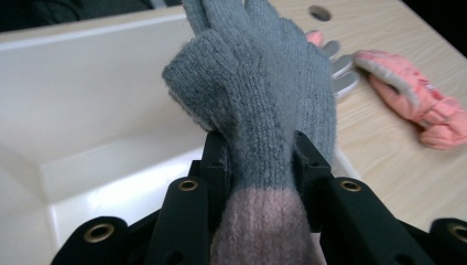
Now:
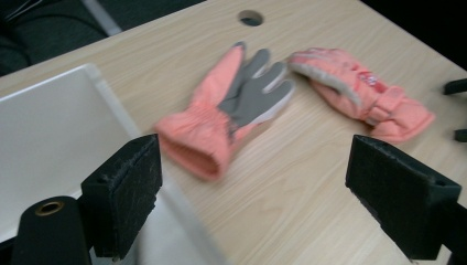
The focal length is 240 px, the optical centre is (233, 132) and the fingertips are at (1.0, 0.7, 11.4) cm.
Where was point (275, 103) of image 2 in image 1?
[339, 90]
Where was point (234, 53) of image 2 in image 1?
[314, 37]
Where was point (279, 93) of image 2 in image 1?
[345, 81]
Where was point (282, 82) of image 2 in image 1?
[347, 73]
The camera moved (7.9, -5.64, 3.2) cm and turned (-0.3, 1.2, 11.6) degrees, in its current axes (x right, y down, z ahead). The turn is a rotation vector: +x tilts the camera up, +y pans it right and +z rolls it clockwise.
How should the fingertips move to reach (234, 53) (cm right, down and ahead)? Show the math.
In image 1: (314, 37)
Lens distortion: small
Corrected for the turn = (314, 37) rotated by (0.3, -1.2, -11.6) degrees = (288, 22)
Shift in x = 288 − 234 = 54 px
Pixels from centre = 288 − 233 = 55 px
Depth = (focal length × move right − pixels from centre × move ahead) ÷ shift = (240 × 7.9 − 55 × 3.2) ÷ 54 = (1896 − 176) ÷ 54 = 1720 ÷ 54 = 31.9 cm
Right of the camera = (x − centre x) × depth ÷ focal length = (234 − 233) × 31.9 ÷ 240 = 0.1 cm
Down from the camera = (y − centre y) × depth ÷ focal length = (53 − 132) × 31.9 ÷ 240 = -10.5 cm
Offset = (right, down, depth) − fingertips = (0.1, -10.5, 31.9) − (1.0, 0.7, 11.4) = (-0.9, -11.2, 20.5) cm
Between the fingers? no
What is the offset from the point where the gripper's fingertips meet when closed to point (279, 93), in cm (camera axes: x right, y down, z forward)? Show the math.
In image 1: (345, 81)
Lens distortion: small
Corrected for the turn = (345, 81) rotated by (0.3, -1.2, -11.6) degrees = (327, 59)
Shift in x = 327 − 279 = 48 px
Pixels from centre = 327 − 233 = 94 px
Depth = (focal length × move right − pixels from centre × move ahead) ÷ shift = (240 × 7.9 − 94 × 3.2) ÷ 48 = (1896 − 300.8) ÷ 48 = 1595.2 ÷ 48 = 33.2 cm
Right of the camera = (x − centre x) × depth ÷ focal length = (279 − 233) × 33.2 ÷ 240 = 6.4 cm
Down from the camera = (y − centre y) × depth ÷ focal length = (93 − 132) × 33.2 ÷ 240 = -5.4 cm
Offset = (right, down, depth) − fingertips = (6.4, -5.4, 33.2) − (1.0, 0.7, 11.4) = (5.4, -6.1, 21.8) cm
Between the fingers? no
